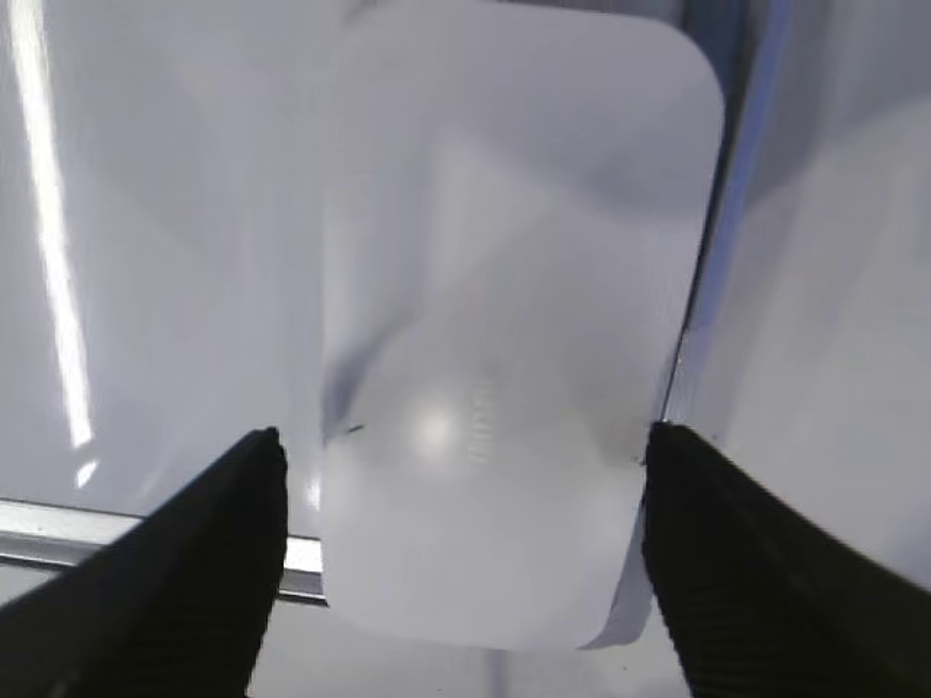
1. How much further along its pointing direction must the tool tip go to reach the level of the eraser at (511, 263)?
About 1.2 cm.
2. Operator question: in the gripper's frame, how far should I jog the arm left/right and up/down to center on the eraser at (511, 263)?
Right: 0.9 cm; up: 3.3 cm.
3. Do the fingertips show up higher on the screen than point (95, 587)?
Yes.
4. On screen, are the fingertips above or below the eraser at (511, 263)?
Below.
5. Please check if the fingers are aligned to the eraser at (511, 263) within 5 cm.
Yes.
